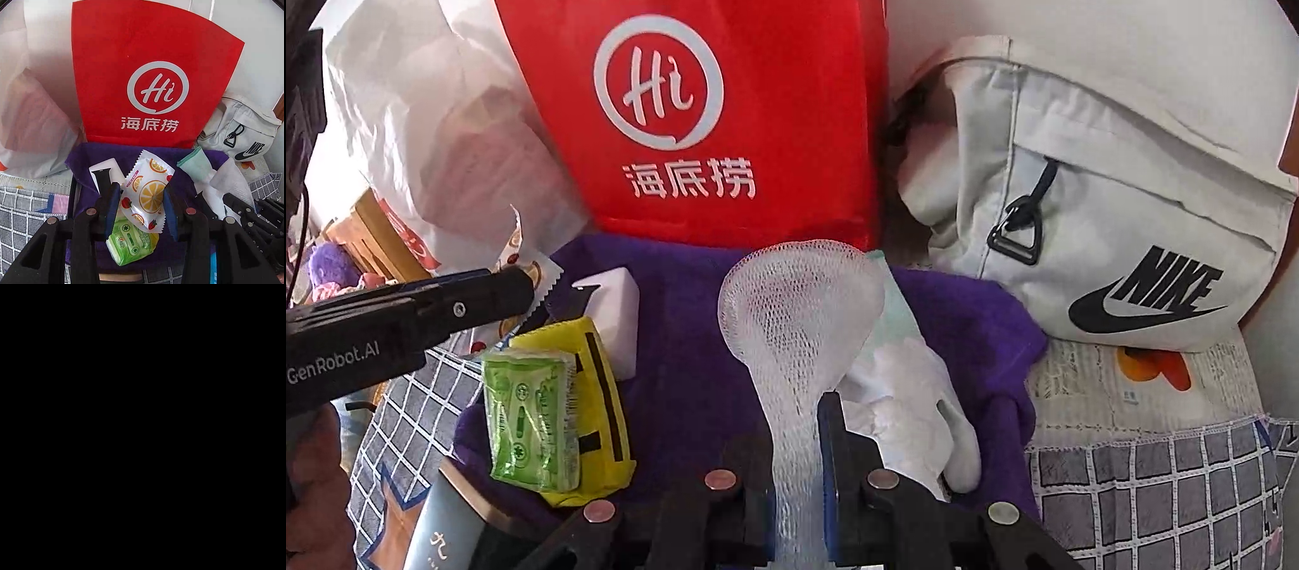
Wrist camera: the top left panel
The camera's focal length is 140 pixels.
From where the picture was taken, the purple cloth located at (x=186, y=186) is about 251 millimetres away.
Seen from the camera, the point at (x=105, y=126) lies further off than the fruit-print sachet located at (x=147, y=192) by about 108 millimetres.
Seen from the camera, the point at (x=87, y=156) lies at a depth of 229 millimetres.
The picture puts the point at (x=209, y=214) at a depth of 205 millimetres.
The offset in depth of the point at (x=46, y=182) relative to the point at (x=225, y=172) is 43 millimetres.
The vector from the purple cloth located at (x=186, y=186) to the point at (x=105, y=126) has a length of 191 millimetres.
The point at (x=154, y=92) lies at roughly 175 millimetres from the camera.
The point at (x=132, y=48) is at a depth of 126 millimetres.
